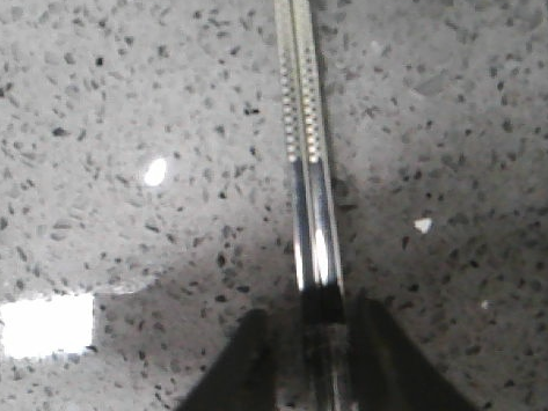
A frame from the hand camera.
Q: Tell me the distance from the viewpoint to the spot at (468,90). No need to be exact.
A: Close to 117 millimeters.
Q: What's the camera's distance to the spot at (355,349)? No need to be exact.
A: 122 millimeters from the camera.
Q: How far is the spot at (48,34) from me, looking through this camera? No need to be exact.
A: Roughly 121 millimeters.
